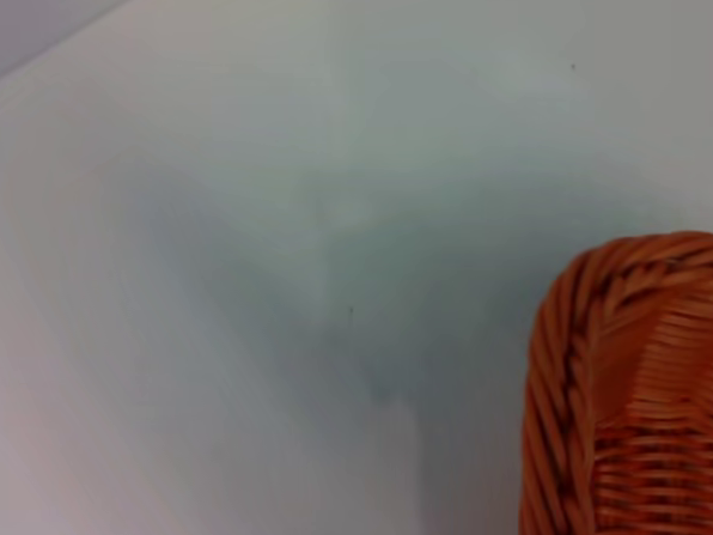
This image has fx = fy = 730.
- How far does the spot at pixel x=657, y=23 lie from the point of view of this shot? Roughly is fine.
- ~32 cm
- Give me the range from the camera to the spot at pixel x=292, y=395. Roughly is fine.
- ~26 cm
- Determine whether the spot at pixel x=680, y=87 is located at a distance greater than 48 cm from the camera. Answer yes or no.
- no
